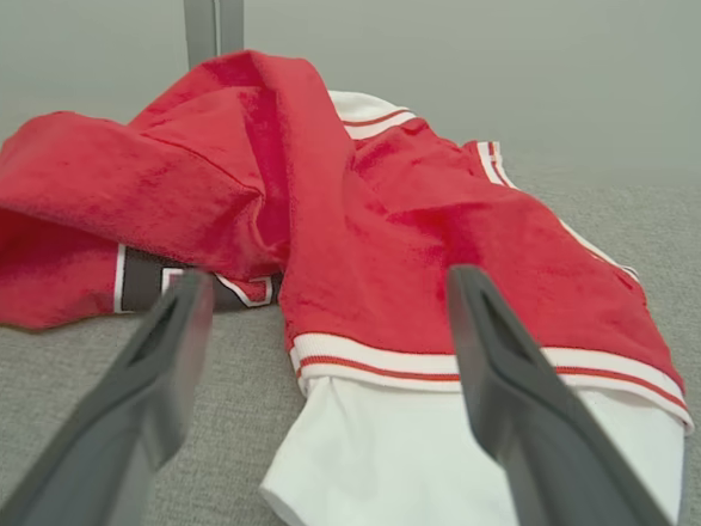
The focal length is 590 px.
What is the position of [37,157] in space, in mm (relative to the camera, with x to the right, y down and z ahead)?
(-122, -41, 220)

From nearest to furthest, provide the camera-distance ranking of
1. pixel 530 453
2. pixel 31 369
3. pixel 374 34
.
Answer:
1. pixel 530 453
2. pixel 31 369
3. pixel 374 34

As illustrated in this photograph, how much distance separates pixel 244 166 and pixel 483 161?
20.3 centimetres

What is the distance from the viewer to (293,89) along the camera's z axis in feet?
0.970

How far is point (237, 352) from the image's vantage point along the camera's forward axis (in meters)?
0.243

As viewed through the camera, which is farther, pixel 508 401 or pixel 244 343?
pixel 244 343

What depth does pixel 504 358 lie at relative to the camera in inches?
3.42

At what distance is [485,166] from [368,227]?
15.0cm

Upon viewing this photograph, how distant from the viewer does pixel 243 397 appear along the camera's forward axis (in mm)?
226

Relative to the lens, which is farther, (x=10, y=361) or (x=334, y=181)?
(x=334, y=181)

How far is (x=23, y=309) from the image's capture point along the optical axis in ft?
0.770

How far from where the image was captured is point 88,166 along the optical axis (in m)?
0.223

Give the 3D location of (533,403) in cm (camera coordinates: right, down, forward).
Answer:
(2.4, 1.8, 8.0)

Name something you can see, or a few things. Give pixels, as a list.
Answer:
- garment (356, 218)

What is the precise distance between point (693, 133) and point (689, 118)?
22 millimetres

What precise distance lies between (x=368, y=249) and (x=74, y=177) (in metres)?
0.128

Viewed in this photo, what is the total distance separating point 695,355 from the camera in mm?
280

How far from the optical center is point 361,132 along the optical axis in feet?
1.340
